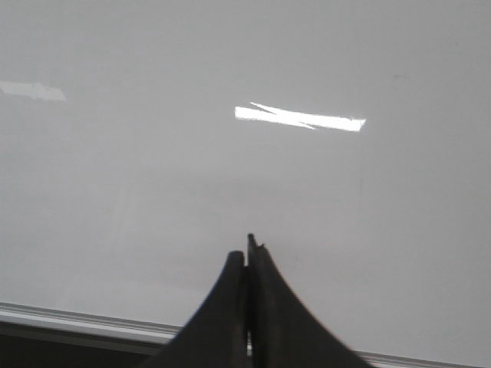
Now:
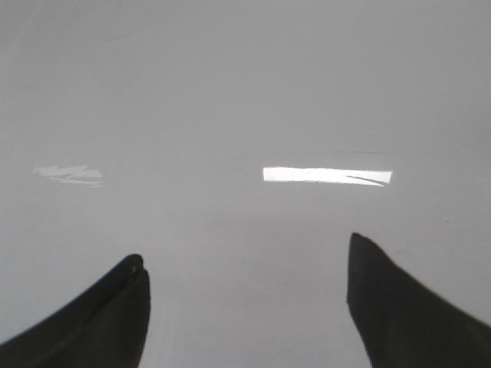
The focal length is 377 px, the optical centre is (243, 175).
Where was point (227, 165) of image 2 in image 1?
out of view
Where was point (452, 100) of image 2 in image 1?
out of view
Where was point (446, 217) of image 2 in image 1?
[457, 37]
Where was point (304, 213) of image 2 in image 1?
[292, 23]
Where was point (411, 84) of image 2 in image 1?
out of view
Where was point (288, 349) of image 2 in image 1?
[256, 182]
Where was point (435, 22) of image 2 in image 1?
out of view
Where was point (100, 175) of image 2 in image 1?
out of view
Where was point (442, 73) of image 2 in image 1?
out of view
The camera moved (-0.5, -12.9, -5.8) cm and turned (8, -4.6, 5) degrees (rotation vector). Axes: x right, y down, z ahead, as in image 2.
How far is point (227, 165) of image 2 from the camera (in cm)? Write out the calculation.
Same point in image 1: out of view, so can't triangulate
Estimated depth ≈ 40.9 cm
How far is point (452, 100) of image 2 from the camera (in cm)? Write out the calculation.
Same point in image 1: out of view, so can't triangulate
Estimated depth ≈ 38.1 cm
